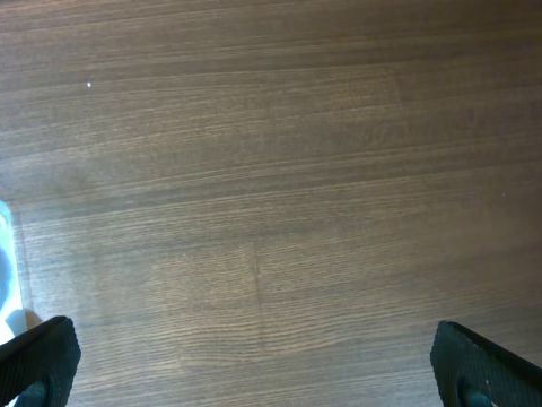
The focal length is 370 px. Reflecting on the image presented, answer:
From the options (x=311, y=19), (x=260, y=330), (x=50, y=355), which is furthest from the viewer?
(x=311, y=19)

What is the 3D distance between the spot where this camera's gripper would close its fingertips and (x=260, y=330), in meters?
0.240

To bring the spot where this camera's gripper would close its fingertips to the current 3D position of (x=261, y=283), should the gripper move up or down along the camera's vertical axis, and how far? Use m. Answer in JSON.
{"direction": "down", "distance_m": 0.037}

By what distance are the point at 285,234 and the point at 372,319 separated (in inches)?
4.25

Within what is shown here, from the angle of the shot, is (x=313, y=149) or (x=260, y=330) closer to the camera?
(x=260, y=330)

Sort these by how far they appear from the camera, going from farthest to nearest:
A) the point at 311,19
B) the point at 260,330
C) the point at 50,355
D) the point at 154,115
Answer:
the point at 311,19
the point at 154,115
the point at 260,330
the point at 50,355

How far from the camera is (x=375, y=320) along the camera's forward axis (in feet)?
1.088

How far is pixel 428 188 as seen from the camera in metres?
0.358

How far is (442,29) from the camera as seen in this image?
1.283 feet

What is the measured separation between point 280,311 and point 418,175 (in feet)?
0.604

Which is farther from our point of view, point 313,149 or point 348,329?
point 313,149

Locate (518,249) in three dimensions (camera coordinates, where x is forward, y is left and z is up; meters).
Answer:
(0.354, -0.234, -0.043)

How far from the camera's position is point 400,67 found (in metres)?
0.379

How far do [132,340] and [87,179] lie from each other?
0.501ft

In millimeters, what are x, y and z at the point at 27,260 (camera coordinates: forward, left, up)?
(317, 219, -51)

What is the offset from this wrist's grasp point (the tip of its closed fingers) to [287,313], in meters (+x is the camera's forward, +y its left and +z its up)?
(0.232, -0.019, -0.063)

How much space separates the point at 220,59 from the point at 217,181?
12.7cm

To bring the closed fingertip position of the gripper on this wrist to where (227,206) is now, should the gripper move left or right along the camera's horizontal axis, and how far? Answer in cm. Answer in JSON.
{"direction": "left", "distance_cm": 3.6}

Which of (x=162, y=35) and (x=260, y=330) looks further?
(x=162, y=35)

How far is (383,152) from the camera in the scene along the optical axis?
36.1 cm

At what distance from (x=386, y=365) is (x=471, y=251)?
0.434 ft

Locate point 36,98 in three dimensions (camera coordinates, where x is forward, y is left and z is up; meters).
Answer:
(0.344, 0.228, 0.102)

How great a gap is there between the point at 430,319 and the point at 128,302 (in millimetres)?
271

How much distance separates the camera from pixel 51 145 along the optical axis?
0.337 m

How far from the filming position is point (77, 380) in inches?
11.93

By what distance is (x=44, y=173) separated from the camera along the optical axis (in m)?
0.332

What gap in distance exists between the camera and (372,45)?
1.251ft
